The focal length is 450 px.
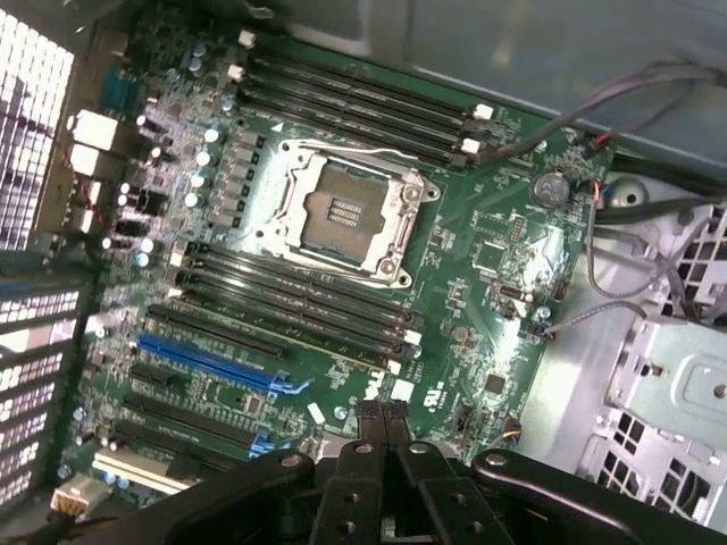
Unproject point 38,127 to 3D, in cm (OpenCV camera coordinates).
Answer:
(-17.3, -8.0, 23.5)

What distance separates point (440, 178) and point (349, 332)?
0.360ft

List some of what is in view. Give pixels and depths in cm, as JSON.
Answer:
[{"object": "perforated metal drive cage", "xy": [671, 385], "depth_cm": 19.4}, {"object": "square silver processor socket", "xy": [341, 210], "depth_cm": 27.6}, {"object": "white end latches", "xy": [399, 366], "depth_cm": 26.3}, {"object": "green motherboard", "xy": [500, 262], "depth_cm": 27.5}]

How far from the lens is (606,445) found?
286mm

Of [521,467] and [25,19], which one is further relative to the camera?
[25,19]

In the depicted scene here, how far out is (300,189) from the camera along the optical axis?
27.4cm

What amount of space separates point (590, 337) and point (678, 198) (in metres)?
0.104

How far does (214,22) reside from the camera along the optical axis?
276 mm

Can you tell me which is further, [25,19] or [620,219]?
[620,219]

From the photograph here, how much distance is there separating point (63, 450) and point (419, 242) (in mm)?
277

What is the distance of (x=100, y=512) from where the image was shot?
28.6 centimetres

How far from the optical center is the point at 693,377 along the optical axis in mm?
193

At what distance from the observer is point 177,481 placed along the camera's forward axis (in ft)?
0.923

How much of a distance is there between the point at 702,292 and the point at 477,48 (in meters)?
0.184

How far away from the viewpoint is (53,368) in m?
0.278

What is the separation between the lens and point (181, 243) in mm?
268

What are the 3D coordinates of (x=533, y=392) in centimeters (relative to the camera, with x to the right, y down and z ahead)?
(11.2, 7.5, 29.3)

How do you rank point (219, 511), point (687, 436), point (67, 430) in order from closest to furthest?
1. point (219, 511)
2. point (687, 436)
3. point (67, 430)
